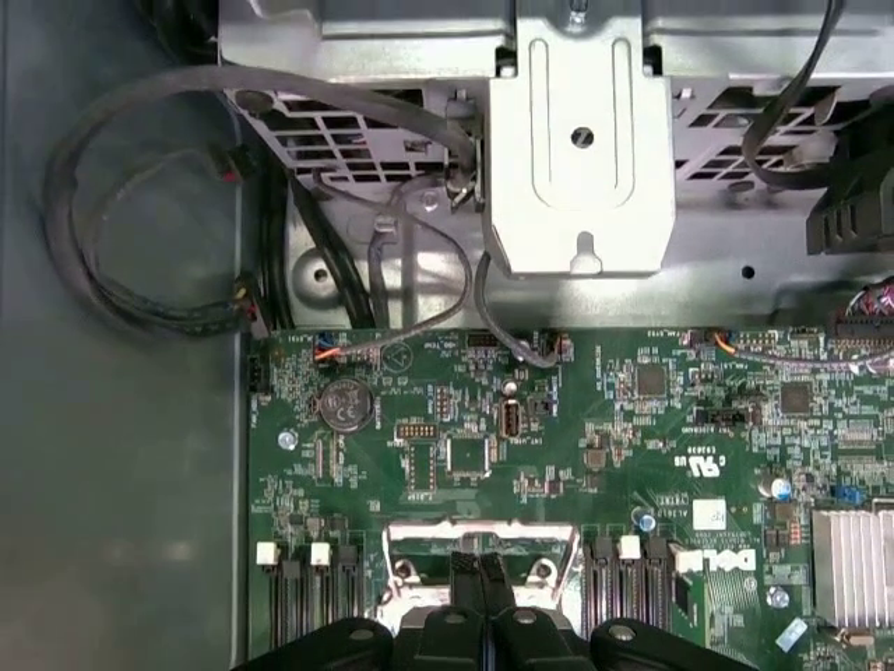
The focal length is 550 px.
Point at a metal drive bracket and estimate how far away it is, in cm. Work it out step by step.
Location: (581, 155)
Edges: (486, 138), (671, 138)
Size in the image = 671 − 486 = 185 px
Actual size ≈ 4.8 cm
Distance = focal length × actual size ÷ size in the image = 550 × 4.8 ÷ 185 = 14.3 cm
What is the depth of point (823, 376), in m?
0.22
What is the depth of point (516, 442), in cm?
22.2
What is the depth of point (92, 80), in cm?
13.3
